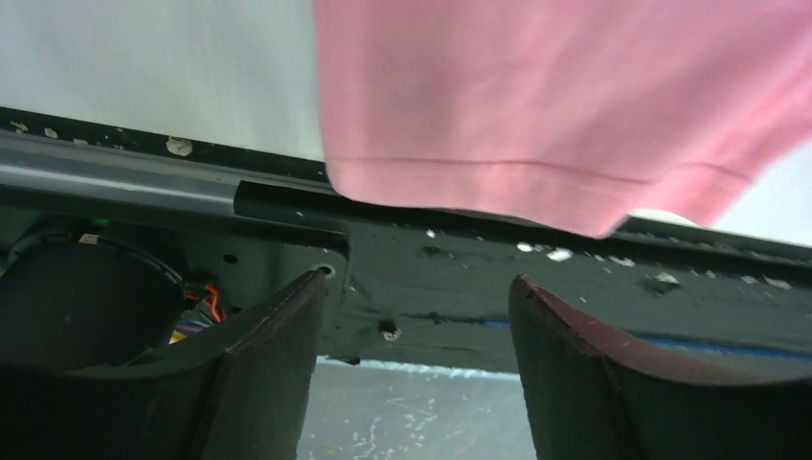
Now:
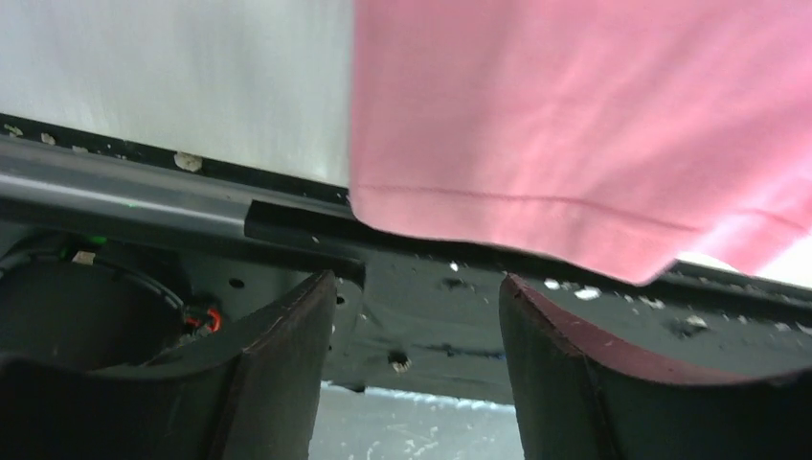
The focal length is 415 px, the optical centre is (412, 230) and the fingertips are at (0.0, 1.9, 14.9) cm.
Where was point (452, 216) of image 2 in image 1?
[423, 184]
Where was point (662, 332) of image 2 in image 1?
[636, 291]
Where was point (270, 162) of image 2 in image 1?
[254, 142]
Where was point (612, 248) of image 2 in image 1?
[570, 205]
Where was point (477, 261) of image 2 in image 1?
[452, 228]
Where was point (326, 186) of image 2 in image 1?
[305, 162]
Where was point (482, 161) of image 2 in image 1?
[443, 129]
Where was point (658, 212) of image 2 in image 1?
[608, 167]
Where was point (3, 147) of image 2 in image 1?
[11, 143]
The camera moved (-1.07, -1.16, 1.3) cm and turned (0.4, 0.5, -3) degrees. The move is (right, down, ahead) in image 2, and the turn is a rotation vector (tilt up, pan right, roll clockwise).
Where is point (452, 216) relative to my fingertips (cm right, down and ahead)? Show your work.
Same point in image 1: (423, 184)
Lens distortion: small
Corrected for the turn = (423, 184) rotated by (-0.4, -0.5, 3) degrees = (422, 187)
Parallax in x = 422 - 452 = -30 px
Pixels from centre = 422 - 412 = 10 px
Depth = (focal length × move right - pixels from centre × move ahead) / parallax = (415 × (-1.07) - 10 × 1.3) / (-30) = (-444.05 - 13) / (-30) = -457.05 / (-30) = 15.2 cm
Right of the camera = (x - centre x) × depth / focal length = (452 - 412) × 15.2 / 415 = 1.5 cm
Down from the camera = (y - centre y) × depth / focal length = (216 - 230) × 15.2 / 415 = -0.5 cm
From the fingertips = (right, down, depth) - fingertips = (1.5, -0.5, 15.2) - (0.0, 1.9, 14.9) = (1.5, -2.4, 0.3) cm
Between the fingers? no
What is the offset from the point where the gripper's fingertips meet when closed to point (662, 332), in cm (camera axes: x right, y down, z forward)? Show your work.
Same point in image 1: (636, 291)
Lens distortion: small
Corrected for the turn = (636, 291) rotated by (-0.4, -0.5, 3) degrees = (628, 305)
Parallax in x = 628 - 662 = -34 px
Pixels from centre = 628 - 412 = 216 px
Depth = (focal length × move right - pixels from centre × move ahead) / parallax = (415 × (-1.07) - 216 × 1.3) / (-34) = (-444.05 - 280.8) / (-34) = -724.85 / (-34) = 21.3 cm
Right of the camera = (x - centre x) × depth / focal length = (662 - 412) × 21.3 / 415 = 12.8 cm
Down from the camera = (y - centre y) × depth / focal length = (332 - 230) × 21.3 / 415 = 5.2 cm
From the fingertips = (right, down, depth) - fingertips = (12.8, 5.2, 21.3) - (0.0, 1.9, 14.9) = (12.8, 3.3, 6.4) cm
Between the fingers? no
